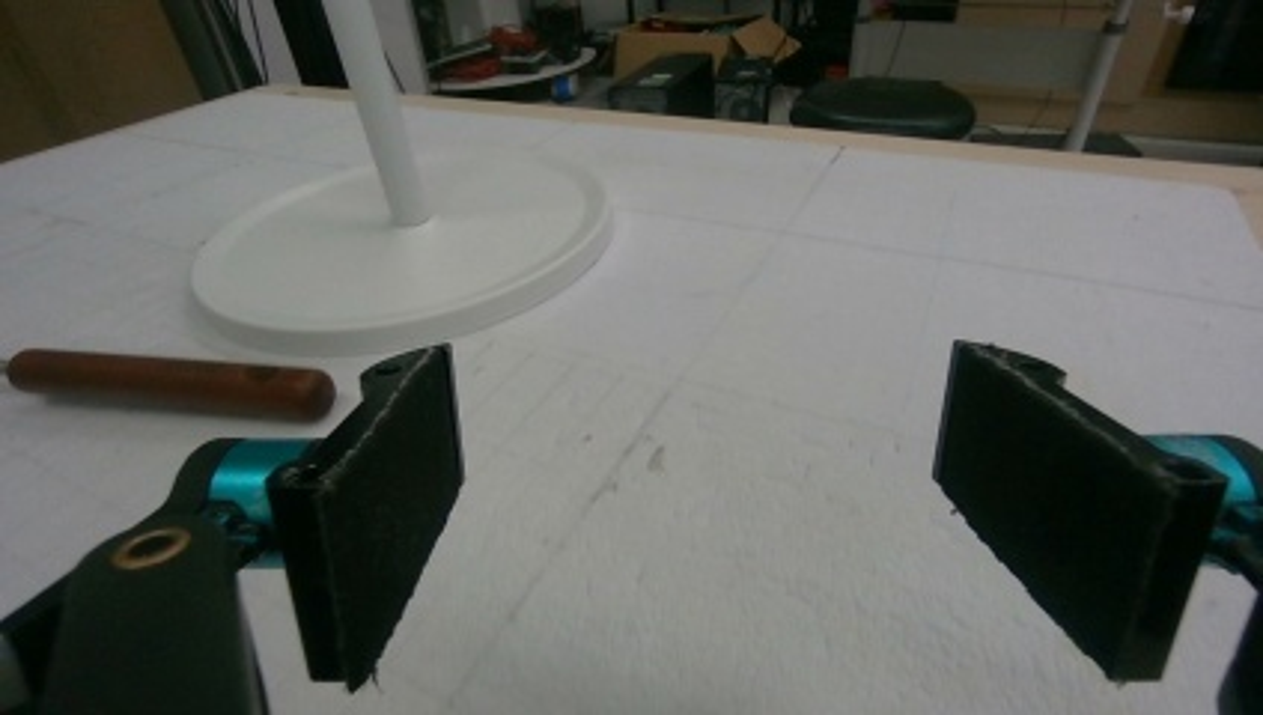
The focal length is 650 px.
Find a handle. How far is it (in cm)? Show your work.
Position in the image: (171, 382)
Edges: (166, 406), (170, 358)
Apparent size = √((170 − 166)² + (406 − 358)²) = 48 px
Actual size ≈ 1.7 cm
Depth = focal length × actual size ÷ apparent size = 650 × 1.7 ÷ 48 = 23.0 cm
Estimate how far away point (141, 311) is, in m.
0.30
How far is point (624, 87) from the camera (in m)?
1.73
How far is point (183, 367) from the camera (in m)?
0.23
